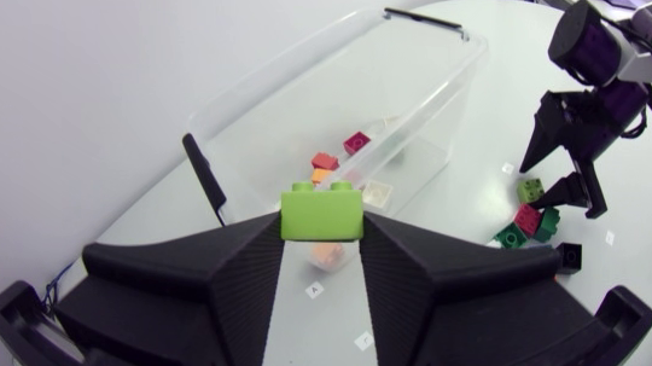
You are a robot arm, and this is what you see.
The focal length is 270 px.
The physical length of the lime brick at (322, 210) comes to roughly 0.032m.
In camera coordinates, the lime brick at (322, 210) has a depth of 0.101m.
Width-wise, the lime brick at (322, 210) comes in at 0.020m.
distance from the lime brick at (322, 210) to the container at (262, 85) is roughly 0.225m
